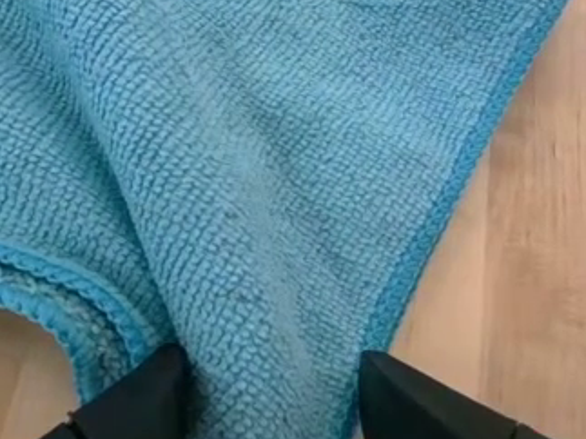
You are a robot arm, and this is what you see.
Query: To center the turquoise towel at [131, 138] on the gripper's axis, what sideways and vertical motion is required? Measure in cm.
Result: Shift 2.6 cm to the left and 4.2 cm up.
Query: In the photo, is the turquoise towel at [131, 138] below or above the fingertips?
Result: In the photo, the turquoise towel at [131, 138] is above the fingertips.
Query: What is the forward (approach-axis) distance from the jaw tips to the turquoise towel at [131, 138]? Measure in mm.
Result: That'd be 10 mm.
